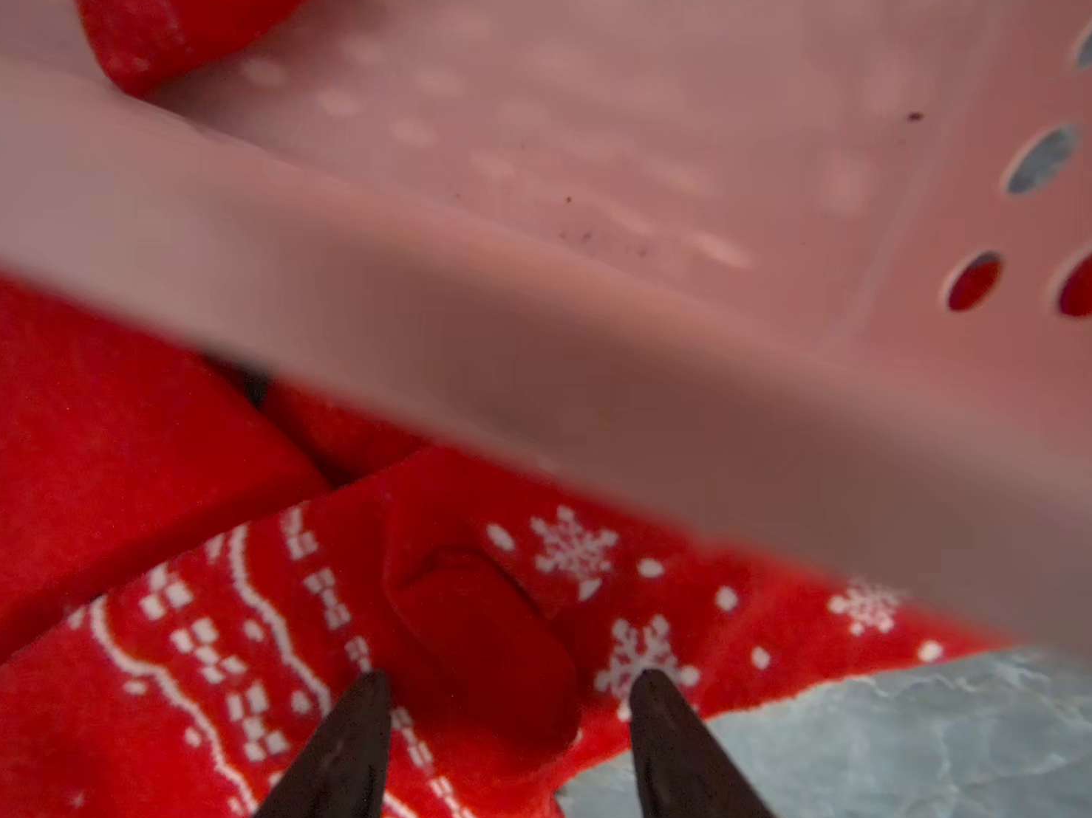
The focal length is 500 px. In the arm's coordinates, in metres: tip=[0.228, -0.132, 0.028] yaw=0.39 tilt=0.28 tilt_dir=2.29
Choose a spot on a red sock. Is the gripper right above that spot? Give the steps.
Red sock: pixel (473, 649)
Where the gripper would land: (499, 700)
Gap right in the picture ≈ -0.004 m
Gap up in the picture ≈ 0.015 m
Picture right, in the arm's axes = (cos(yaw), sin(yaw)) = (cos(0.39), sin(0.39)) = (0.925, 0.380)
Picture up, in the arm's axes = (-sin(yaw), cos(yaw)) = (-0.380, 0.925)
Move = gap right * picture right + gap up * picture up = -0.004 * (0.925, 0.380) + 0.015 * (-0.380, 0.925) = (-0.009, 0.012) m
New position = tip + move = (0.228, -0.132) + (-0.009, 0.012) = (0.219, -0.120) m
Distance to move = sqrt((-0.009)^2 + 0.012^2) = 0.015 m
Lined up (within 0.02 m)? 0.015 < 0.02, so yes
